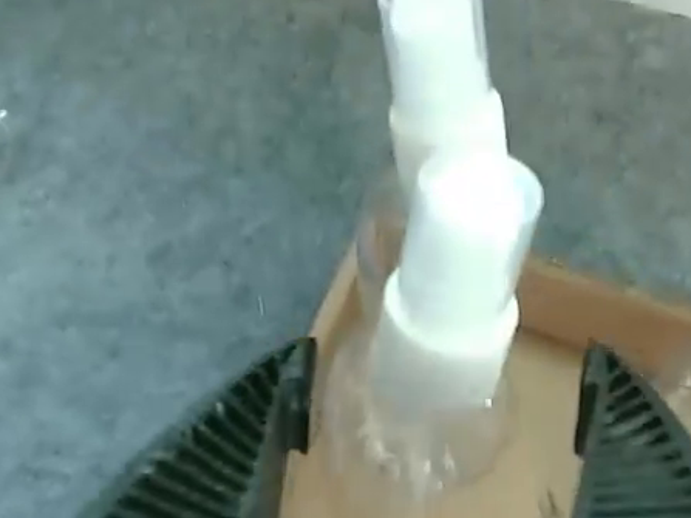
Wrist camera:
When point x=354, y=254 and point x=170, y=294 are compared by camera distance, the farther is point x=170, y=294.
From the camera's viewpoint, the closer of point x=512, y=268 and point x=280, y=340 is point x=512, y=268.
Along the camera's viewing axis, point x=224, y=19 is 31.1cm out.
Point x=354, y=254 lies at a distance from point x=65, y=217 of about 12.1cm.
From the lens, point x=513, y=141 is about 27.6cm away.
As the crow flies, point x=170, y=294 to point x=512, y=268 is 17.1cm.
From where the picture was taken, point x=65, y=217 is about 26.6cm away.
